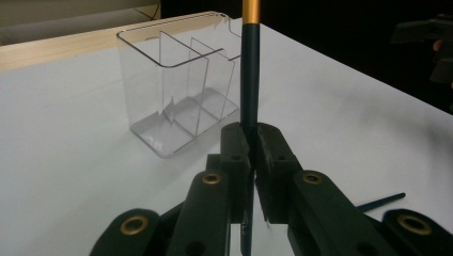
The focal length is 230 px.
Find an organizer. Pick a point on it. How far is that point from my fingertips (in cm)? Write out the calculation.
Where the fingertips would meet: at (246, 143), depth ≈ 11.4 cm
Organizer: at (180, 54), depth ≈ 20.5 cm
Forward = object depth - fingertip depth = 20.5 - 11.4 = 9.1 cm
Right of the fingertips ≈ -5.1 cm
Down from the fingertips ≈ -7.2 cm
Total distance = √(forward² + right² + down²) = √(9.1² + (-5.1)² + (-7.2)²) = 12.7 cm
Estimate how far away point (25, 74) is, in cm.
26.8
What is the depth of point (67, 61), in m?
0.30
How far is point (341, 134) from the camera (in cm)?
30.6
